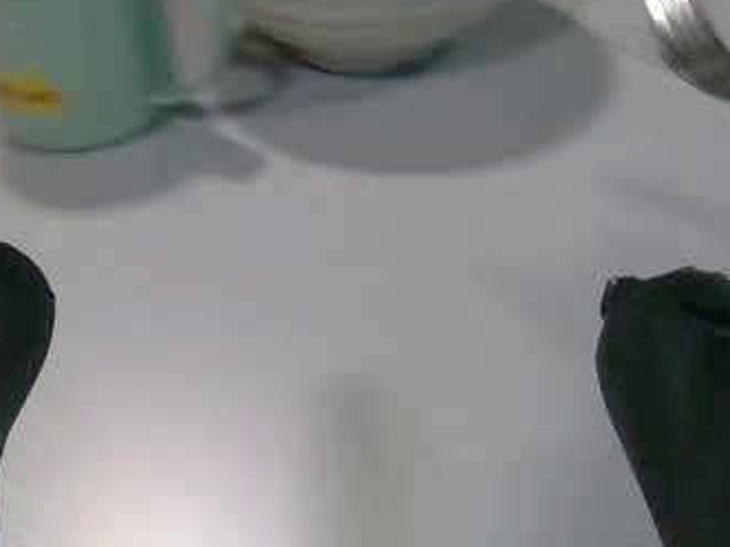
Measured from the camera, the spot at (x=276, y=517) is 0.227 meters away.
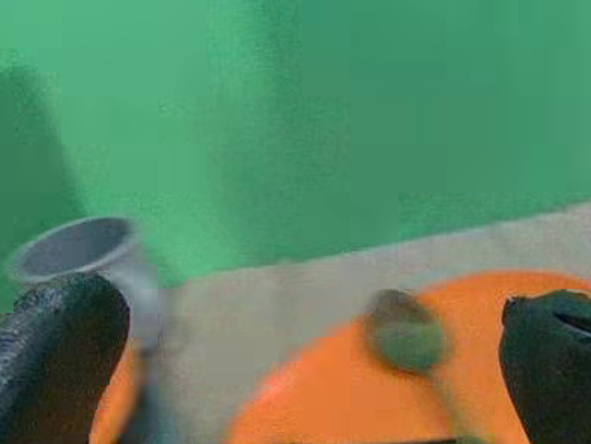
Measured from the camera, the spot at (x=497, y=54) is 0.423 meters away.
